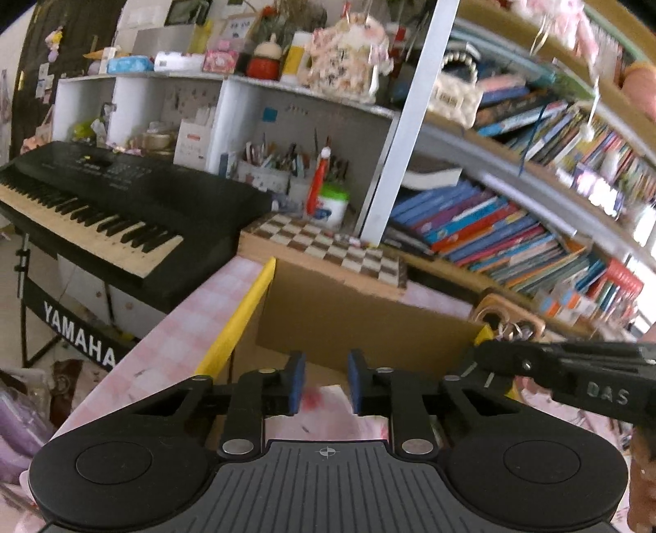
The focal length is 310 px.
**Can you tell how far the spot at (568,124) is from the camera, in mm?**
459

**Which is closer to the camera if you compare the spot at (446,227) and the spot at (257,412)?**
spot at (257,412)

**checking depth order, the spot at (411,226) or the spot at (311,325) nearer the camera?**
spot at (311,325)

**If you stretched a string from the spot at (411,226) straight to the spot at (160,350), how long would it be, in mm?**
545

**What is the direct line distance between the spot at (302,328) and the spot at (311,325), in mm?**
11

